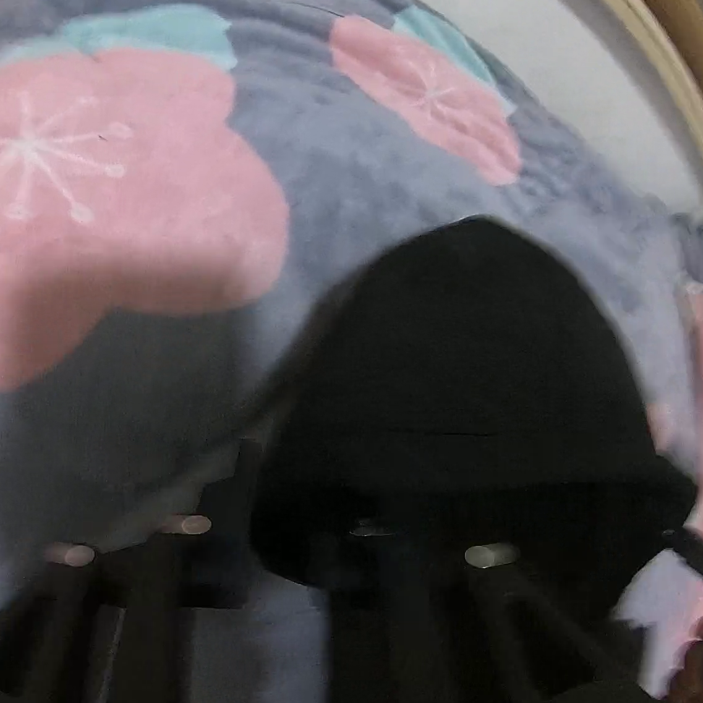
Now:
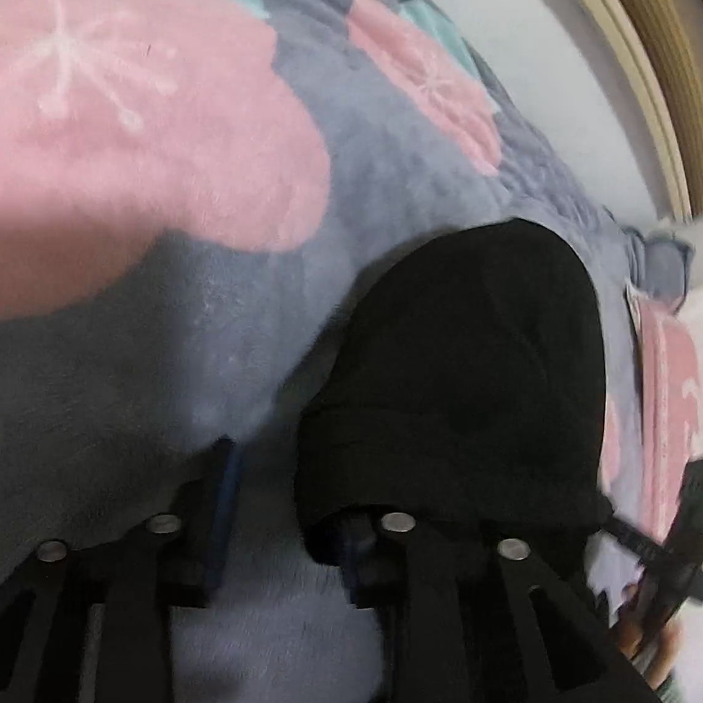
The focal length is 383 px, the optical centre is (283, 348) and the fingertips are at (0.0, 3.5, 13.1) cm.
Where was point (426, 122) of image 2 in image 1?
[416, 141]
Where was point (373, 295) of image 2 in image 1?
[331, 330]
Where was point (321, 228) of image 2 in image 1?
[278, 279]
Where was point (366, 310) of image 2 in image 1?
[324, 344]
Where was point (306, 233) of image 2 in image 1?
[259, 288]
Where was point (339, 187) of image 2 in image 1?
[299, 234]
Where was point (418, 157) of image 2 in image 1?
[398, 185]
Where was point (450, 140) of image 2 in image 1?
[451, 155]
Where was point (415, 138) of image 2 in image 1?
[395, 165]
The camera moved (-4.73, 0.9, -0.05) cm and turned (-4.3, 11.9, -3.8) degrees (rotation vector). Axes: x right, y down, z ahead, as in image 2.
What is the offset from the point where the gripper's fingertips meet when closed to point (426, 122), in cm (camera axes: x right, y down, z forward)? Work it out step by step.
In image 1: (416, 141)
Lens distortion: noticeable, but triangulation still works here
Corrected for the turn = (416, 141) rotated by (4.3, -11.9, 3.8) degrees = (349, 121)
Parallax in x = 349 − 426 = -77 px
Pixels from centre = 349 − 283 = 66 px
Depth = (focal length × move right − pixels from centre × move ahead) ÷ parallax = (383 × (-4.73) − 66 × (-0.05)) ÷ (-77) = (-1811.59 − (-3.3)) ÷ (-77) = -1808.29 ÷ (-77) = 23.5 cm
Right of the camera ≈ 10.8 cm
Down from the camera ≈ -17.0 cm
Offset = (right, down, depth) − fingertips = (10.8, -17.0, 23.5) − (0.0, 3.5, 13.1) = (10.8, -20.5, 10.4) cm
If I closed now, would that point be between the fingertips? no
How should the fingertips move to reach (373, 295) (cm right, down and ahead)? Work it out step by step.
In image 1: (331, 330)
Lens distortion: small
Corrected for the turn = (331, 330) rotated by (4.3, -11.9, 3.8) degrees = (253, 302)
Parallax in x = 253 − 373 = -120 px
Pixels from centre = 253 − 283 = -30 px
Depth = (focal length × move right − pixels from centre × move ahead) ÷ parallax = (383 × (-4.73) − (-30) × (-0.05)) ÷ (-120) = (-1811.59 − 1.5) ÷ (-120) = -1813.09 ÷ (-120) = 15.1 cm
Right of the camera = (x − centre x) × depth ÷ focal length = (373 − 283) × 15.1 ÷ 383 = 3.5 cm
Down from the camera = (y − centre y) × depth ÷ focal length = (295 − 348) × 15.1 ÷ 383 = -2.1 cm
Offset = (right, down, depth) − fingertips = (3.5, -2.1, 15.1) − (0.0, 3.5, 13.1) = (3.5, -5.6, 2.0) cm
If I closed now, would that point be between the fingertips? no
